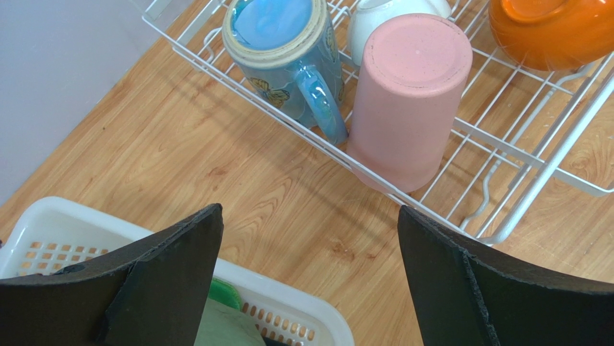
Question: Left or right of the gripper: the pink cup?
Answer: right

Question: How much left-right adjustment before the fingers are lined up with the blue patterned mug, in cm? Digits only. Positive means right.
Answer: -2.4

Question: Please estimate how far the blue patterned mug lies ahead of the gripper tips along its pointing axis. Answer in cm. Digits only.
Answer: 13.3

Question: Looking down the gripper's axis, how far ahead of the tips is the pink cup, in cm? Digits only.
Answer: 6.4

